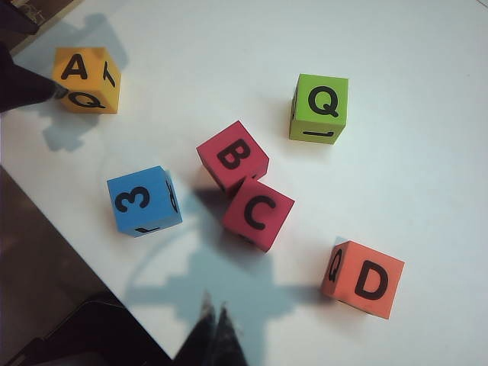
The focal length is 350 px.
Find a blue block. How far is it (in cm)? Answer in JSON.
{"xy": [142, 196], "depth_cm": 31.5}
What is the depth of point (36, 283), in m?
1.05
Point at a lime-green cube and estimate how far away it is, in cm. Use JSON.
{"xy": [319, 106], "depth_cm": 34.3}
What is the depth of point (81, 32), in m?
0.42
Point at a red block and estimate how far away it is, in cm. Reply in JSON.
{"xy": [256, 213], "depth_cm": 31.4}
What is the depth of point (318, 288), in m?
0.34
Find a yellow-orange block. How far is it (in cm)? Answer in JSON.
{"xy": [85, 70], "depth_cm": 34.9}
